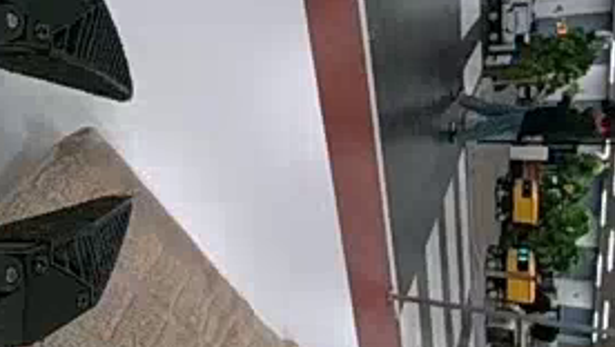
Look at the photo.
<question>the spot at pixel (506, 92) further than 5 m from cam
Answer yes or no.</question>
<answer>yes</answer>
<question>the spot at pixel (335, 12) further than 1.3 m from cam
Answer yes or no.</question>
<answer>yes</answer>
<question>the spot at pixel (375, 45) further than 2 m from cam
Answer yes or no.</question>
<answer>yes</answer>
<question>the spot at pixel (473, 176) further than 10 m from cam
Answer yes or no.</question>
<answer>no</answer>
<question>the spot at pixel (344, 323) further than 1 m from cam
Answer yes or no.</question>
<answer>no</answer>
